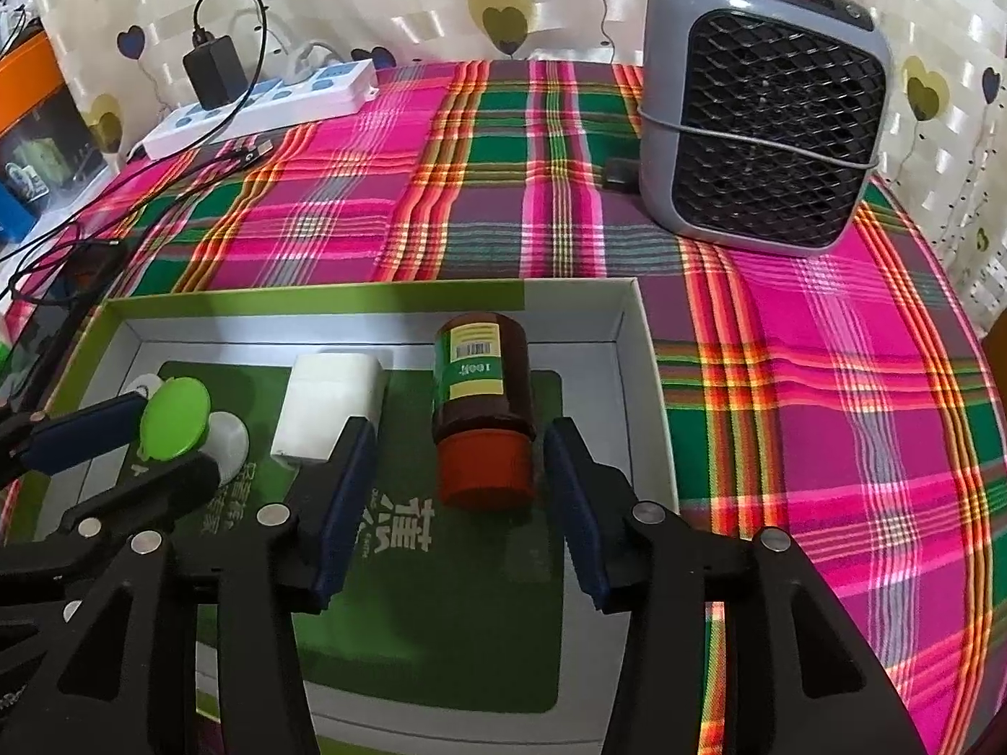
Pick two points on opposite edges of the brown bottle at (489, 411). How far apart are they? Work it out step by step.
Real size ~ 2.8 cm
Edge pixels: (434, 411), (533, 411)
Size in the image = 533 - 434 = 99 px
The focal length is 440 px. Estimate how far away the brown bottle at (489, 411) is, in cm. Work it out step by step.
Depth = focal length * real size / size in the image = 440 * 2.8 / 99 = 12.4 cm
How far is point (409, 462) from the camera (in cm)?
14.3
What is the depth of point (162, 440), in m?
0.124
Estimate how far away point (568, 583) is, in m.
0.111
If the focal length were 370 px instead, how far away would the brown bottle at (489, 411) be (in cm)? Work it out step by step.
Depth = focal length * real size / size in the image = 370 * 2.8 / 99 = 10.5 cm
